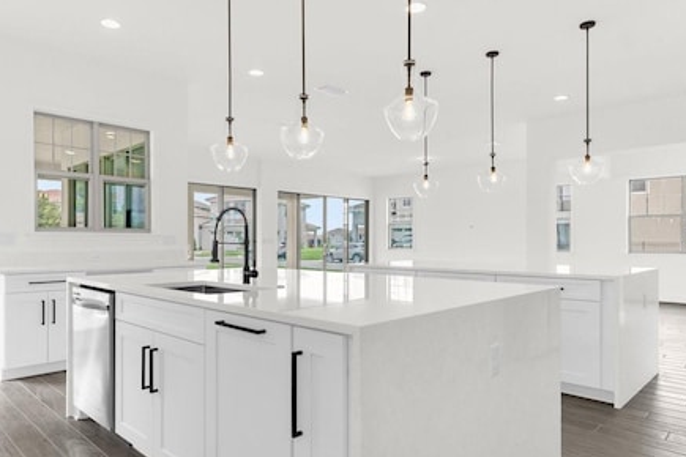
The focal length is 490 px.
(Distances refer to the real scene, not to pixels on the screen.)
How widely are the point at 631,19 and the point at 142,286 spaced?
3.91 meters

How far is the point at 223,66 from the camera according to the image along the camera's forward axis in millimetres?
4776

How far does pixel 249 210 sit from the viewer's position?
9.61 m

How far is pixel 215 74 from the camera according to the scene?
4.99 metres

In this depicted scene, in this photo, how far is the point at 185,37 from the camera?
4.06 m

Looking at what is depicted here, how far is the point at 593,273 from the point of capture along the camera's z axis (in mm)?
3307

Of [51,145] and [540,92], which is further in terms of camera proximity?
[540,92]

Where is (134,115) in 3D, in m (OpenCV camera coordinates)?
(-2.06, -1.11, 4.84)

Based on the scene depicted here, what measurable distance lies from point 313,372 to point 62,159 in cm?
410

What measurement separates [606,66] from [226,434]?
4.78 m

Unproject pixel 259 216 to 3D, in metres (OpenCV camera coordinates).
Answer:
(-1.65, -0.22, 9.58)

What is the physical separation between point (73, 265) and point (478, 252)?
8470 mm

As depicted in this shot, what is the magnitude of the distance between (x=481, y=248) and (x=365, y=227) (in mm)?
3026

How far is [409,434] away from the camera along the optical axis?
1.43m

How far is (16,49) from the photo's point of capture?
4.13 metres

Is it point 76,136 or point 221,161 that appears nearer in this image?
point 221,161

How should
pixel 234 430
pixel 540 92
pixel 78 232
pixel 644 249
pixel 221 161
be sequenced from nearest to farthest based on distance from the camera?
pixel 234 430
pixel 221 161
pixel 78 232
pixel 540 92
pixel 644 249

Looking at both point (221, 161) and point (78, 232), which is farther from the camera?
point (78, 232)

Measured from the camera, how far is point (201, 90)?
18.2 feet

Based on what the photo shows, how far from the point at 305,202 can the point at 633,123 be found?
6385 millimetres

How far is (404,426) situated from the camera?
1414mm

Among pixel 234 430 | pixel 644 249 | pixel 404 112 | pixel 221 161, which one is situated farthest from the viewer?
pixel 644 249

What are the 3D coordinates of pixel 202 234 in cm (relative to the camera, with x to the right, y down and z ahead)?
(-252, 11, 870)
